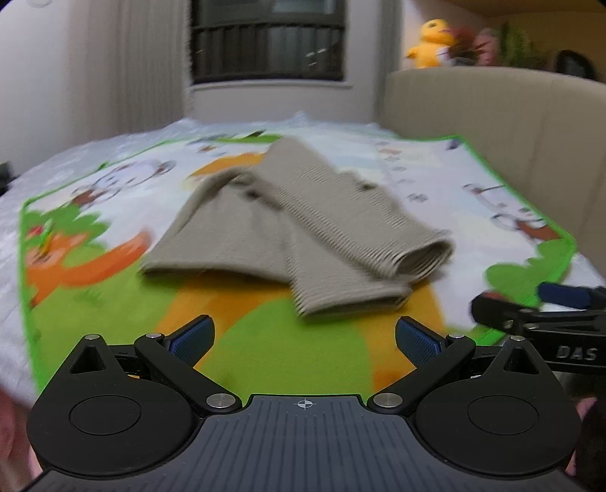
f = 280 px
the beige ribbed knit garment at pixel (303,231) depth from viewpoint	0.29 meters.
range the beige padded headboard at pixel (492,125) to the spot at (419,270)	0.60 meters.
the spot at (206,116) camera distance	2.01 meters.
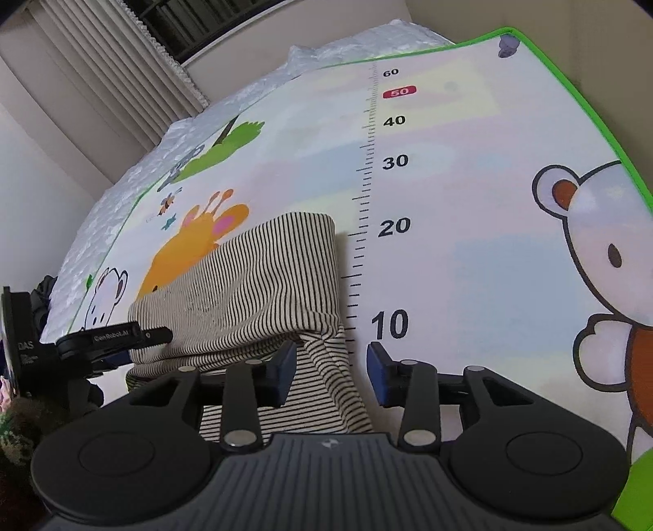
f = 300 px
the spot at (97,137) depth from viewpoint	1.46 meters.
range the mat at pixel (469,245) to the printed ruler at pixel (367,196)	0.13 meters.
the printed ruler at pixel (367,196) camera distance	0.31 meters.
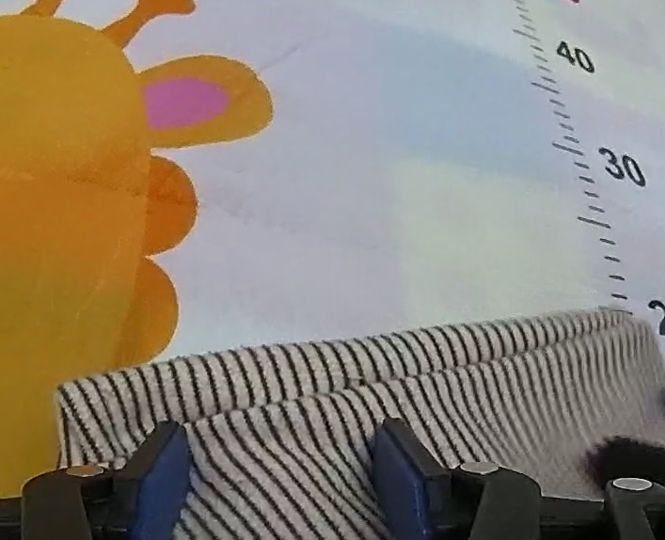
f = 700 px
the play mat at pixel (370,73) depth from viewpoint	0.32 meters.
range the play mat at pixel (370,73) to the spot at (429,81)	0.03 meters.
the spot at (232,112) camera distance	0.27 meters.
